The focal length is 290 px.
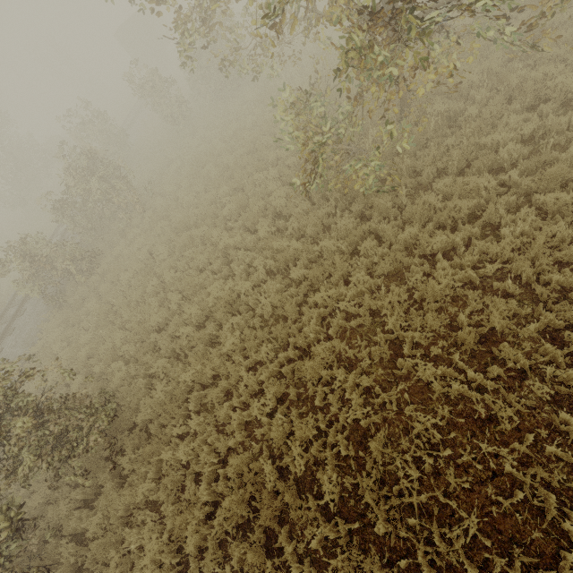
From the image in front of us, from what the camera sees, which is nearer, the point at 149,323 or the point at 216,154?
the point at 149,323

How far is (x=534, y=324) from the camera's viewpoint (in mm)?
4766

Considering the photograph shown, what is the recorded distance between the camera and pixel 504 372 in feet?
15.9

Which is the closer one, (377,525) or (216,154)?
(377,525)

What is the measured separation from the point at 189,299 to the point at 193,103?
18.6m

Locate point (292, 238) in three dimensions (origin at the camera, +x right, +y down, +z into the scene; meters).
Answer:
(0.18, -1.48, 8.86)

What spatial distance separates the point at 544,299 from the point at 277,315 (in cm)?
549

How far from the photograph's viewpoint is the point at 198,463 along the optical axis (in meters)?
6.47

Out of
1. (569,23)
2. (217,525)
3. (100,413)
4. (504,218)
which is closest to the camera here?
(217,525)

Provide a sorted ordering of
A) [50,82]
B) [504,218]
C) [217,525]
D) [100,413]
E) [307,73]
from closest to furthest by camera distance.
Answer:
[217,525]
[504,218]
[100,413]
[307,73]
[50,82]

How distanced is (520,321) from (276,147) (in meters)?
11.0

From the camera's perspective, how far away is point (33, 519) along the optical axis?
5738 mm

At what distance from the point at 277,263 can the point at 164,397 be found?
4709mm

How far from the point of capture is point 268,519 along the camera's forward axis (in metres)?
4.81

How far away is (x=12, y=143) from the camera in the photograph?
2400 centimetres

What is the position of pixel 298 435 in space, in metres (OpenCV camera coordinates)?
(0.22, 2.76, 5.31)

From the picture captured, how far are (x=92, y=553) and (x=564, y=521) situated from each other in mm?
8744

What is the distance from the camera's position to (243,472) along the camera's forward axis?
5.72 metres

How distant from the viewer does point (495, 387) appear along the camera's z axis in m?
4.78

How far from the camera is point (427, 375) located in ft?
17.1

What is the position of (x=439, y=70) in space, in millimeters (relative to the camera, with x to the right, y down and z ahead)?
(2398, -3396, 4500)

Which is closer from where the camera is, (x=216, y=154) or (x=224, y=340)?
(x=224, y=340)
